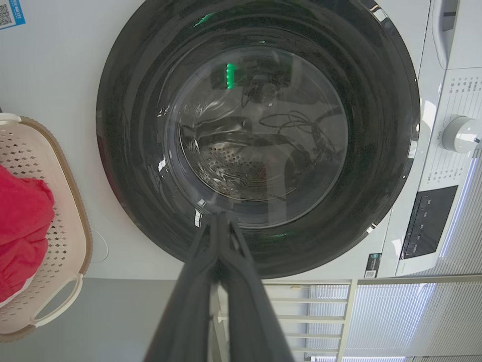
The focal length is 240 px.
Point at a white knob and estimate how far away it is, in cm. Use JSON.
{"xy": [461, 132], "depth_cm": 31.6}
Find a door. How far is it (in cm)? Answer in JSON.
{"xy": [255, 136], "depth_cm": 39.7}
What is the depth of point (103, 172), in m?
0.414
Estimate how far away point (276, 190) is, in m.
0.418
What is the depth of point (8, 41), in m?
0.341
